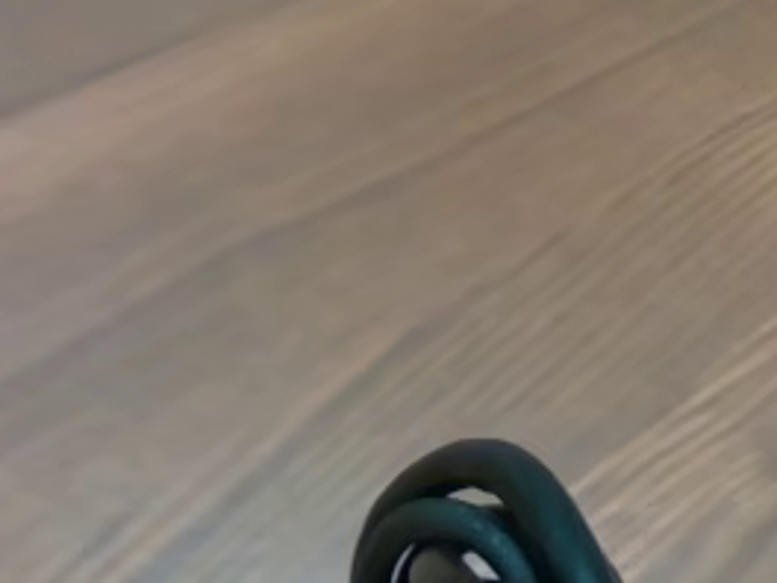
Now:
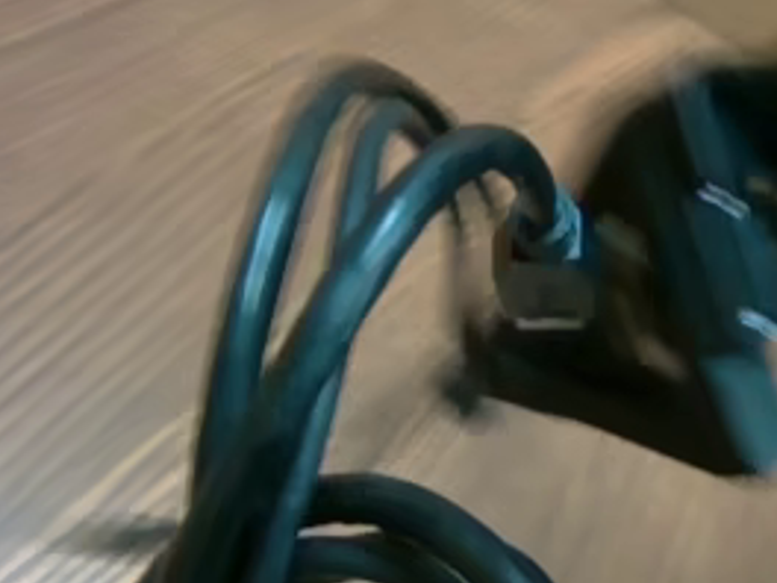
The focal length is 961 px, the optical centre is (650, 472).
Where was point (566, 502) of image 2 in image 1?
out of view
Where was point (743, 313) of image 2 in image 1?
moved
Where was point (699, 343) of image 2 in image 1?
moved
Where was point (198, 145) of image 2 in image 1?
[660, 199]
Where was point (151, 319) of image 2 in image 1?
[608, 357]
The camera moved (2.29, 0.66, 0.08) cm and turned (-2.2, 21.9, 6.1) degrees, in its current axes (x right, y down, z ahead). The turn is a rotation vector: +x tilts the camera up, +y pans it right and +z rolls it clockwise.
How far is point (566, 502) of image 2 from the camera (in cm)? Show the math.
Match in image 1: out of view, so can't triangulate
Depth ≈ 47.8 cm
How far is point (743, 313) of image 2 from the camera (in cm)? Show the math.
Match in image 1: it moved, so can't triangulate
Depth ≈ 15.0 cm
